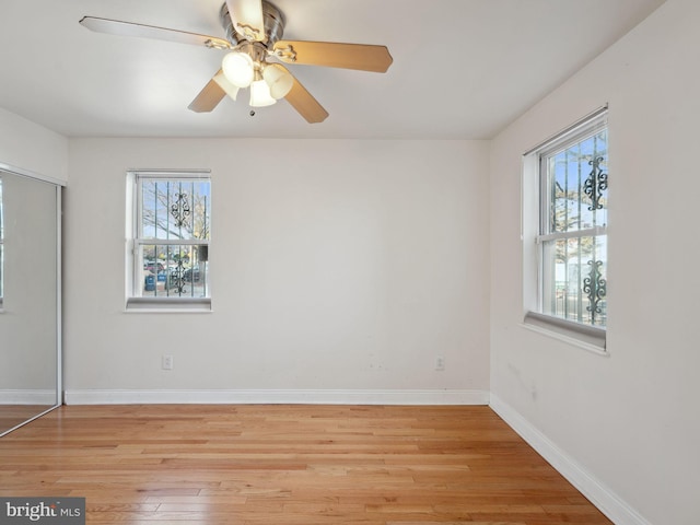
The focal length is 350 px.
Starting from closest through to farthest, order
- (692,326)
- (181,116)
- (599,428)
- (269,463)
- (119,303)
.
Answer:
(692,326)
(599,428)
(269,463)
(181,116)
(119,303)

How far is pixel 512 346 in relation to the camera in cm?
279

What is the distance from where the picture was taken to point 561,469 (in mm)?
2143

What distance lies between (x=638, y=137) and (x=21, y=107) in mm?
3822

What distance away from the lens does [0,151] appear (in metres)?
2.53

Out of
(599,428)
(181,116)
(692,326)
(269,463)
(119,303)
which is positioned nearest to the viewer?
(692,326)

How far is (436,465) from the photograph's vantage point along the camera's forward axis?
2215mm

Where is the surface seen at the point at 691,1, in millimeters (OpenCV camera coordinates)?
(1338, -1021, 1376)

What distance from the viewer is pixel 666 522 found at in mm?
1472

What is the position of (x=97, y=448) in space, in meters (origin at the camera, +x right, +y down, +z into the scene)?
(-1.71, 1.26, 2.38)

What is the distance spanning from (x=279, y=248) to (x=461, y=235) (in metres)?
1.64

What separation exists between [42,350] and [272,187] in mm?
2344

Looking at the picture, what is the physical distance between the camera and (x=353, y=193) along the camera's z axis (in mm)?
3158

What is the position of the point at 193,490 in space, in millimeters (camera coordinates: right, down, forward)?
(-875, 1272, 1960)

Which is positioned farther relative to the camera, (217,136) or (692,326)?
(217,136)

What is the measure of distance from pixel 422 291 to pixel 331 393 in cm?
123

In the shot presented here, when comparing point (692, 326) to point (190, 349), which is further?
point (190, 349)

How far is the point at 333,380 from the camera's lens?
3.17m

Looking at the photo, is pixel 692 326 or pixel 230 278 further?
pixel 230 278

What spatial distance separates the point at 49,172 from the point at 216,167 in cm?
132

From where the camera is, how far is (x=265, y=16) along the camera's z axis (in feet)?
4.81

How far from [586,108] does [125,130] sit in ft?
11.1

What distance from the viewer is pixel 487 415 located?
117 inches
